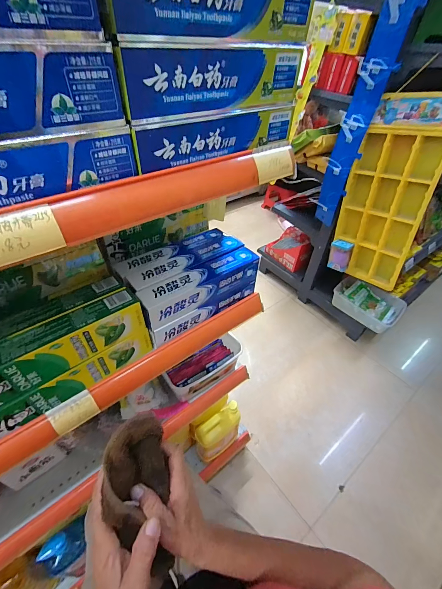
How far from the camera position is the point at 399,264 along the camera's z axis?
1.089m

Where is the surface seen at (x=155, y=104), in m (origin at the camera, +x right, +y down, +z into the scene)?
(-0.058, -0.170, 0.245)

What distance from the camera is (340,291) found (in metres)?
1.501

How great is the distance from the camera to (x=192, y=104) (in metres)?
0.266

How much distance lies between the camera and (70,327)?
366 millimetres

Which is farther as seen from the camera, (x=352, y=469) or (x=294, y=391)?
(x=294, y=391)

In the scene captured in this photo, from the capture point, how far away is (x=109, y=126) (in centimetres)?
23.5

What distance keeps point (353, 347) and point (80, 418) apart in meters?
1.515

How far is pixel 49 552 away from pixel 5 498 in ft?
0.490

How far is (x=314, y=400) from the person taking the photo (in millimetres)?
1208

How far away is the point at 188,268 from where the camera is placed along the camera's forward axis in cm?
47.6

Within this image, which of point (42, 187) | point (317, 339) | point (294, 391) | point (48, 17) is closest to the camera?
point (48, 17)

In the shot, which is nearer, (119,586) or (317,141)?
(119,586)

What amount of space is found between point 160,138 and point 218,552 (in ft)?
1.428

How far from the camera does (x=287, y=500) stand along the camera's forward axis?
0.887 m

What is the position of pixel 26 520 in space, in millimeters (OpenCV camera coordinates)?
(-357, 413, 501)

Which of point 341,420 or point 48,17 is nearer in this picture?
point 48,17

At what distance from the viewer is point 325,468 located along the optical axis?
95.7 centimetres

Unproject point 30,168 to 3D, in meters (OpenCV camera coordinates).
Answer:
(-0.152, -0.101, 0.219)

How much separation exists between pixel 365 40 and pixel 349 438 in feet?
4.253

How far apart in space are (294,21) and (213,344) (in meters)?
0.667

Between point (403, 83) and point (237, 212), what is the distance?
2.020m

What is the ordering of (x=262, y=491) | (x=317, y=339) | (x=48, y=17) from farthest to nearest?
(x=317, y=339) → (x=262, y=491) → (x=48, y=17)
